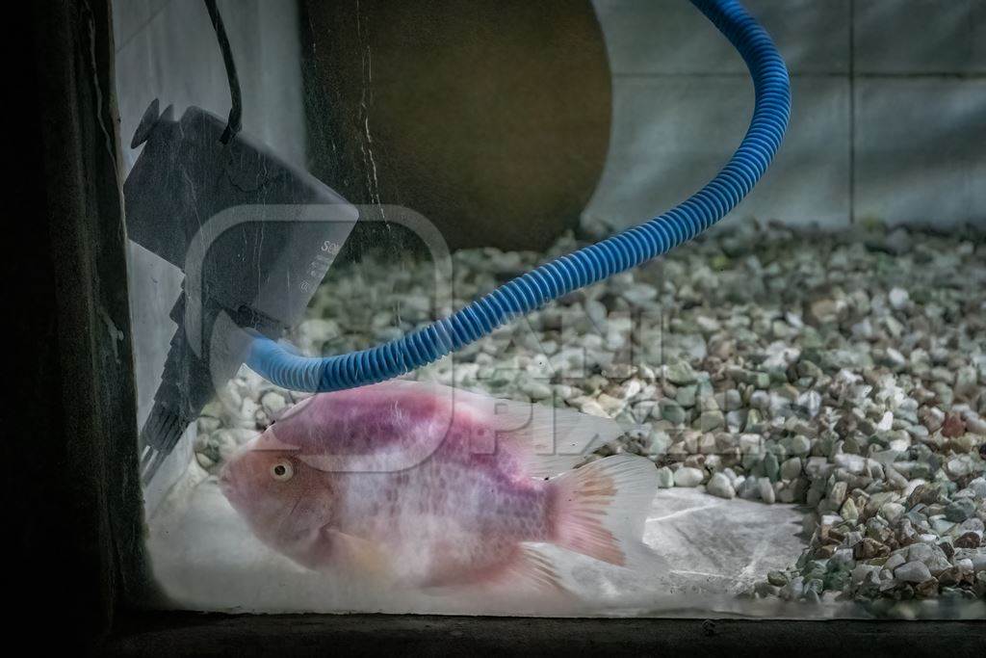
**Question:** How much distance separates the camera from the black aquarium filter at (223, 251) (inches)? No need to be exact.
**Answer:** Roughly 26 inches

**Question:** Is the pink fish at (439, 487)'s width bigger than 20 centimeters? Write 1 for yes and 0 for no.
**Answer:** 0

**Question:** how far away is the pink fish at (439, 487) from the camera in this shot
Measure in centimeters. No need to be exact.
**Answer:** Roughly 65 centimeters

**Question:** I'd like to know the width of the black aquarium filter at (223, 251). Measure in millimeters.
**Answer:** Roughly 98 millimeters

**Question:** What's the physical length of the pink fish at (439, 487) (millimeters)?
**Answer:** Roughly 204 millimeters

